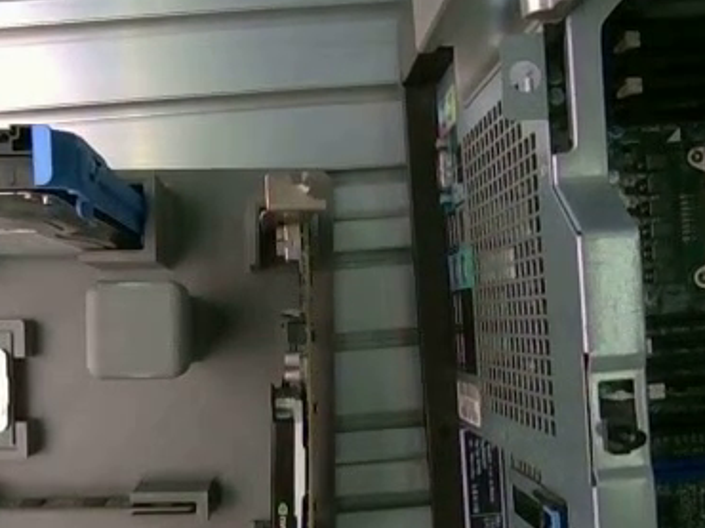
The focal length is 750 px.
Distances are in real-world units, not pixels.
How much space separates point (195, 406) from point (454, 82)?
0.615ft

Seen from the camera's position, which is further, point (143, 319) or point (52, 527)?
point (52, 527)

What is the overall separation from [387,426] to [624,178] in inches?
6.29

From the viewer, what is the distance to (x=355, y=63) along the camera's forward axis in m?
0.374

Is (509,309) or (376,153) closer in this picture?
(509,309)

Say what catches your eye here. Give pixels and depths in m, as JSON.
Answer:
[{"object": "gpu", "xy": [290, 435], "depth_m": 0.280}]

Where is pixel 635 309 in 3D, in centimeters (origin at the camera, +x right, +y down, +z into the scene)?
(7.5, 1.2, 20.3)

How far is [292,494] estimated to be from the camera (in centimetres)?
27.8

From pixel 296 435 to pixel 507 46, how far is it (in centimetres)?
15.3

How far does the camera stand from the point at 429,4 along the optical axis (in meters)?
0.298

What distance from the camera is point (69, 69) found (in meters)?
0.365

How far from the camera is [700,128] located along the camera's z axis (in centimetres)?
36.6

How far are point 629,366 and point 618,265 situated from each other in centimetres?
2.7

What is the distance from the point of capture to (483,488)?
1.142 ft

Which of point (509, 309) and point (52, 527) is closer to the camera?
point (509, 309)

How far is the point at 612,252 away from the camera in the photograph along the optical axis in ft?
0.668

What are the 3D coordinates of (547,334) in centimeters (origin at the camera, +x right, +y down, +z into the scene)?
(5.9, 2.2, 23.1)

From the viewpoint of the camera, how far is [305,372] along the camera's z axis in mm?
284
